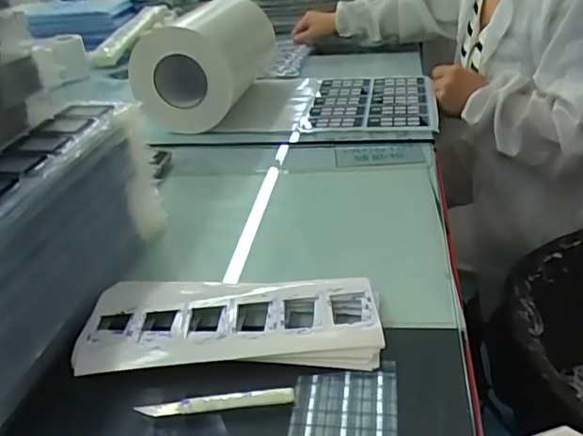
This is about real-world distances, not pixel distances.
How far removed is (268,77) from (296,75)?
0.058 meters

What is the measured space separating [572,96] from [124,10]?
1358mm

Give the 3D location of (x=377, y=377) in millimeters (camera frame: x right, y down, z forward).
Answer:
(62, 115, 390)

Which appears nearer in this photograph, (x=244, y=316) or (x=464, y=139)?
(x=244, y=316)

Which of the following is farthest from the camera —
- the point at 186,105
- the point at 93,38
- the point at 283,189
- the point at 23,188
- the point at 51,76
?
the point at 93,38

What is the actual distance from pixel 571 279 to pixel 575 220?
0.367ft

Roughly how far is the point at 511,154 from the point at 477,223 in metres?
0.149

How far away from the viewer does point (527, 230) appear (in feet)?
3.134

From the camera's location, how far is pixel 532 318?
0.721m

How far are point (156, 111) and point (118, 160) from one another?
12.90 inches

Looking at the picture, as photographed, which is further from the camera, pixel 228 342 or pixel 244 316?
pixel 244 316

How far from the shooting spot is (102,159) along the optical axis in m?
0.495

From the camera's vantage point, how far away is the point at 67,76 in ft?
3.941

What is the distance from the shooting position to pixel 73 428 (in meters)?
0.407

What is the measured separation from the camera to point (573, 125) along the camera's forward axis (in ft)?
2.479

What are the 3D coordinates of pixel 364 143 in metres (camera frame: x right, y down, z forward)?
(0.100, -0.103, 0.743)

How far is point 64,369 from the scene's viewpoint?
0.415 metres

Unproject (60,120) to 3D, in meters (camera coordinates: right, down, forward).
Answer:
(-0.221, -0.093, 0.520)

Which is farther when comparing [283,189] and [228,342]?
[283,189]

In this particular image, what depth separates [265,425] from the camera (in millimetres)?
361

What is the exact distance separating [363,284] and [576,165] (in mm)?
501

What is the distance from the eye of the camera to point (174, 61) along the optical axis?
2.602 feet

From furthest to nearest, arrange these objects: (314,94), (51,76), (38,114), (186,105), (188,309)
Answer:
(51,76) > (314,94) > (186,105) > (38,114) > (188,309)
